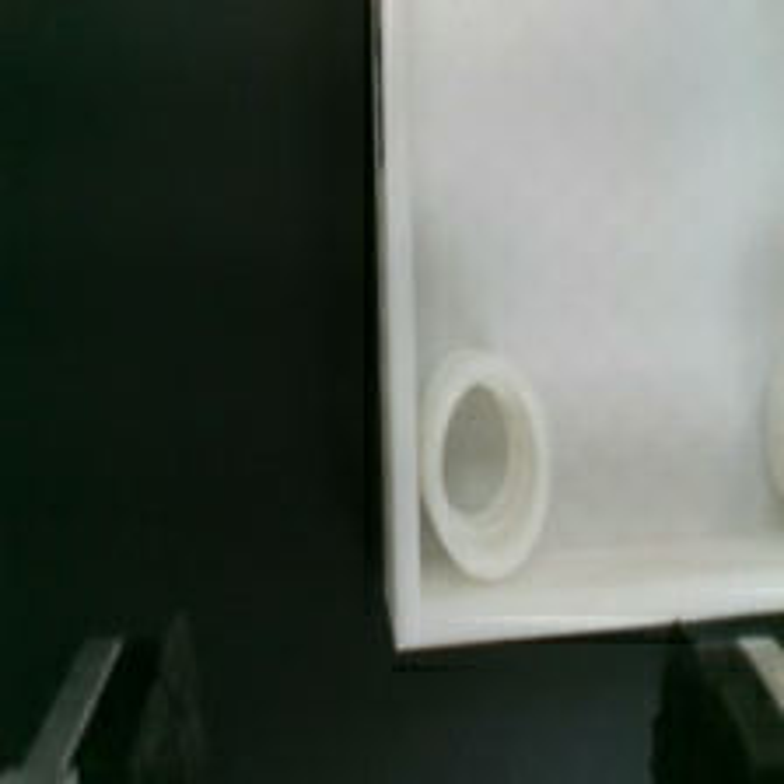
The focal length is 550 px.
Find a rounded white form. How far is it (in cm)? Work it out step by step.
Pixel: (495, 544)
Edges: (421, 465), (547, 465)
Size in pixels = 547 − 421 = 126 px
Physical size ≈ 3.3 cm
Depth = focal length × physical size ÷ size in pixels = 550 × 3.3 ÷ 126 = 14.4 cm
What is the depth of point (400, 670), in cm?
17.2
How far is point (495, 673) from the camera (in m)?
0.176
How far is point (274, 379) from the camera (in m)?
0.164
